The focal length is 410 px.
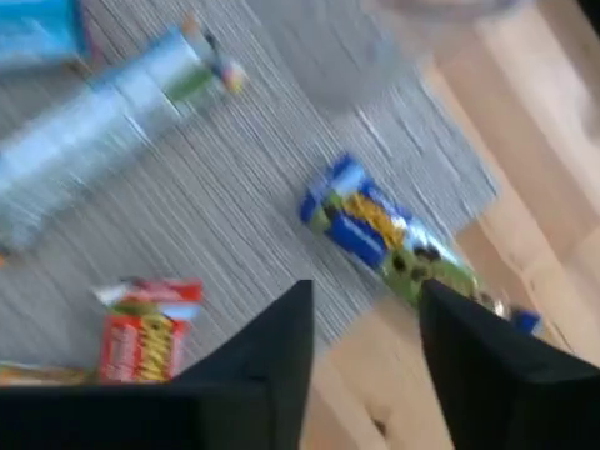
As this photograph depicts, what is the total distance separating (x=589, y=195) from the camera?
228 millimetres

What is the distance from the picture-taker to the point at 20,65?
0.186 meters

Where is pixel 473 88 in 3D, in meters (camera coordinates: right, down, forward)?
(0.098, -0.077, 0.223)

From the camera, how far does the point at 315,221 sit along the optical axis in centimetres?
19.7

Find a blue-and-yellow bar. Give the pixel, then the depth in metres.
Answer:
[388,244], 0.193 metres

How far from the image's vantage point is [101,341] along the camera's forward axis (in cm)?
19.7

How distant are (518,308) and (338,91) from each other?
0.155 meters

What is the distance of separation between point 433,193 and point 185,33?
149 mm

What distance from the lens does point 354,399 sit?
20.9cm

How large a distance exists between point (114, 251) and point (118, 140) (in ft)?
0.172

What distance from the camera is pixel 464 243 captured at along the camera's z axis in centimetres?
21.8

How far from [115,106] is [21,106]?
0.046m

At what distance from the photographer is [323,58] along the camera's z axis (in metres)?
0.214

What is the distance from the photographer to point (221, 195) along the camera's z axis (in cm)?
20.5

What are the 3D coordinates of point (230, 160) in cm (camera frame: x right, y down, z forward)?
(-3.4, -3.2, 20.6)
